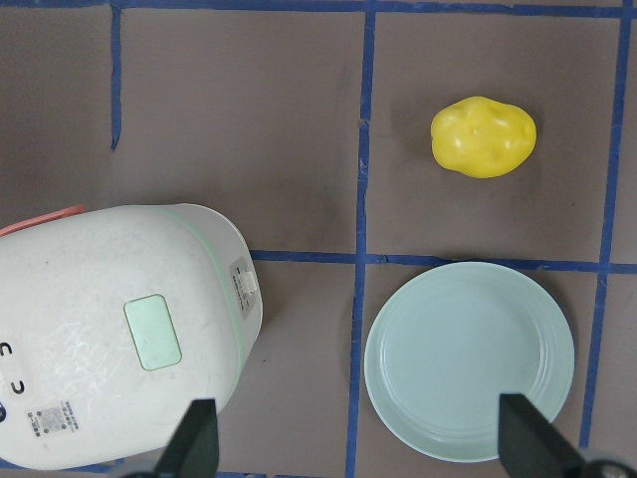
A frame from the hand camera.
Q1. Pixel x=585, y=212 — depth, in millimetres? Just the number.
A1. 447

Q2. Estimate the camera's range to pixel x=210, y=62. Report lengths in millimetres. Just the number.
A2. 445

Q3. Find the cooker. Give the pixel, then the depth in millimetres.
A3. x=119, y=338, 282 millimeters

